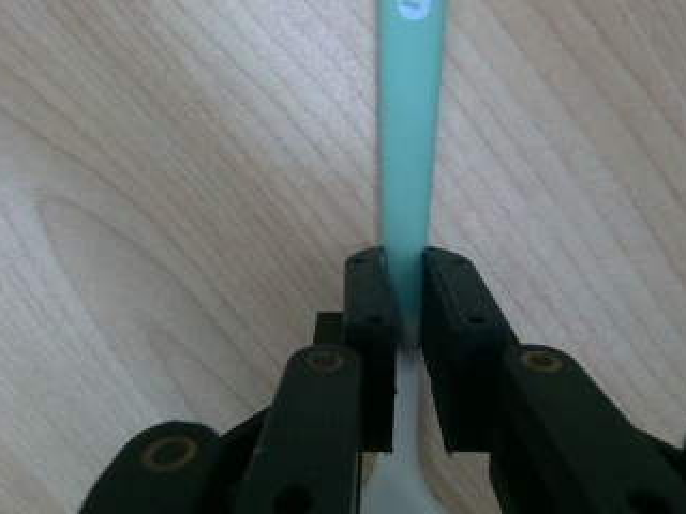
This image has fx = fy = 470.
How much distance separates the camera from the spot at (159, 412)? No need to be exact. Reply in plain English.
Maybe 0.12 meters.
Along the viewing direction, how far away is the spot at (661, 309)? No need to be exact. Reply in plain English.
That's 0.11 meters.
Estimate depth: the pale green handle. No need to be exact. Reply in plain English. Answer "none" if you can't see it.
The camera is 0.09 meters from the pale green handle.
